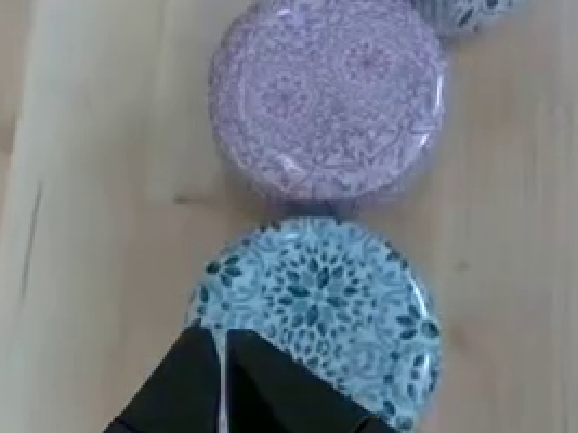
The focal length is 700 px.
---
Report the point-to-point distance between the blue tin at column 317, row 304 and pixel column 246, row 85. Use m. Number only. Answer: 0.059
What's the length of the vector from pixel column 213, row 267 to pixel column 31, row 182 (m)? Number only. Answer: 0.083
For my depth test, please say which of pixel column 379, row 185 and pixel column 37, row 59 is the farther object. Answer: pixel column 37, row 59
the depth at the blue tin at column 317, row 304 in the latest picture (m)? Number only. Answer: 0.172
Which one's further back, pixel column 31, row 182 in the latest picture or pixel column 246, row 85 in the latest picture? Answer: pixel column 31, row 182 in the latest picture
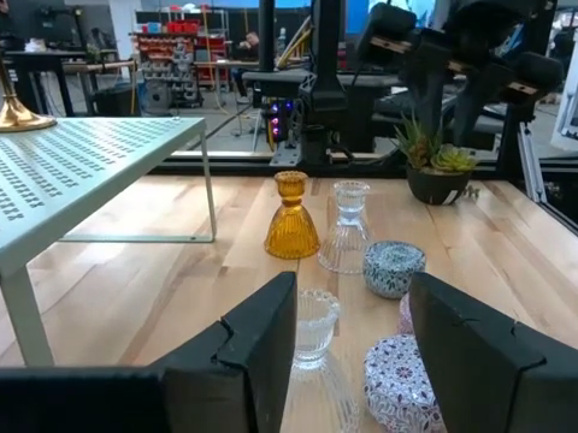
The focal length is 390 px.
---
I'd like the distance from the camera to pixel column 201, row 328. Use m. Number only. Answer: 0.341
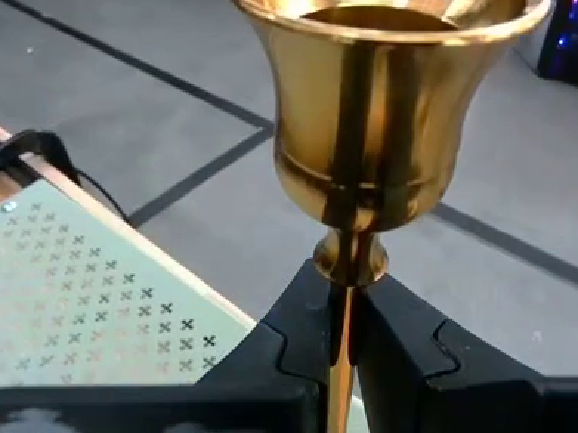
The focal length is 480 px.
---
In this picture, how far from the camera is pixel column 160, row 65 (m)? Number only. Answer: 2.600
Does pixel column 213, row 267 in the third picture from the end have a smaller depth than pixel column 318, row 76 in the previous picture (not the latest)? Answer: Yes.
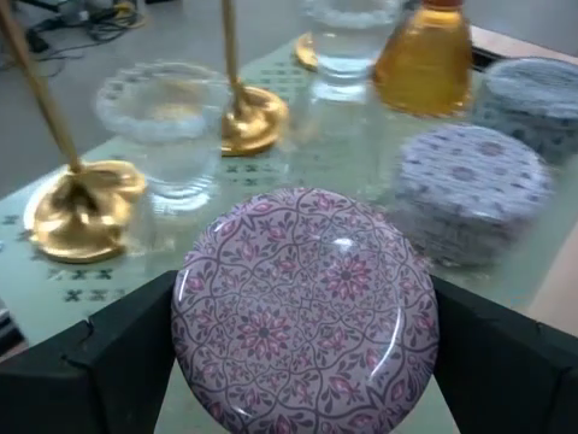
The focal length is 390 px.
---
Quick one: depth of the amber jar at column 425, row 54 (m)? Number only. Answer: 0.251
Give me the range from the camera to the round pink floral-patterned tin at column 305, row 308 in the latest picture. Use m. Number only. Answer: 0.085
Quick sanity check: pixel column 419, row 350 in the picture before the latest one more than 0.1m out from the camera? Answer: No.
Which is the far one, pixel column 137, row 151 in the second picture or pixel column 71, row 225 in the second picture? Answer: pixel column 137, row 151 in the second picture
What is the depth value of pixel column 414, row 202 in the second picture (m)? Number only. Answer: 0.622
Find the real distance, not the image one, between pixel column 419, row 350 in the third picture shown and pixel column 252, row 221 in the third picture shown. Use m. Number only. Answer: 1.679
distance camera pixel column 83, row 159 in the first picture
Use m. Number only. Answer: 0.224
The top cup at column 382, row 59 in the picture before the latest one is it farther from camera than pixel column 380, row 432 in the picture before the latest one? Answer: No.
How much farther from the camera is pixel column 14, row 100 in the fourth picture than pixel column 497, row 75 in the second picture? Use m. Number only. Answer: 1.676
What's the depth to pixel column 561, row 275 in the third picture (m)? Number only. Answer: 1.513
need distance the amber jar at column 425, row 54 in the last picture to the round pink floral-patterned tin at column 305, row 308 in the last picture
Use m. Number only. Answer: 0.221
